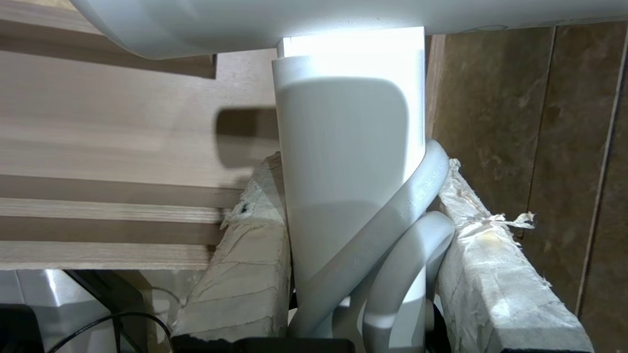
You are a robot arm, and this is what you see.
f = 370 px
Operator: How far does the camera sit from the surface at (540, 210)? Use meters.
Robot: 0.401 m
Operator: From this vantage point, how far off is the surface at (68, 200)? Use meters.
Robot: 0.382 m
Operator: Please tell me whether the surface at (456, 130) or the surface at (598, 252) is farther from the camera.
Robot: the surface at (456, 130)
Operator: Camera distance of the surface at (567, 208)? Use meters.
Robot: 0.367 m
